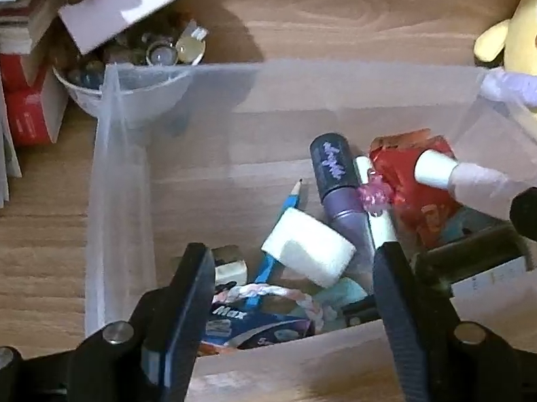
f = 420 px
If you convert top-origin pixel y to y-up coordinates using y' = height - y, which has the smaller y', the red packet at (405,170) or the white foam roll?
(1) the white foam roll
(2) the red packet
(1) the white foam roll
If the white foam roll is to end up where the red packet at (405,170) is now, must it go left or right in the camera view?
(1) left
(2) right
(2) right
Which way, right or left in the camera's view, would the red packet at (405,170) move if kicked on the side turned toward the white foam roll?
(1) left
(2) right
(2) right
